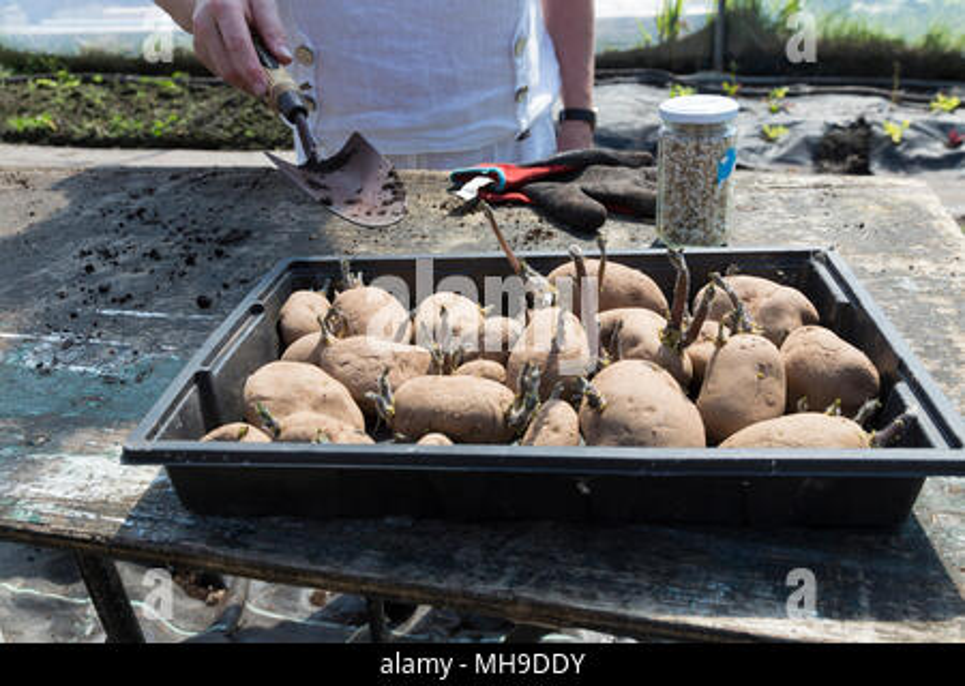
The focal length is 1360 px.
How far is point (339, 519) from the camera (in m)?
0.807
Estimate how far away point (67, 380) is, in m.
0.979
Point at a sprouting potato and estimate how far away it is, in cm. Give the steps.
Pixel: (457, 408)
Edge pixels: (376, 406), (537, 406)
Apparent size = 537 − 376 = 161 px
True size ≈ 9.6 cm
Depth = focal length × true size / apparent size = 1360 × 9.6 / 161 = 81.1 cm
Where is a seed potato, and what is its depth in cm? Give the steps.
Pixel: (800, 434)
Edge pixels: (721, 444), (867, 434)
Apparent size = √((867 − 721)² + (444 − 434)²) = 146 px
True size ≈ 8.4 cm
Depth = focal length × true size / apparent size = 1360 × 8.4 / 146 = 78.2 cm
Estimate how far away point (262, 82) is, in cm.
105.4
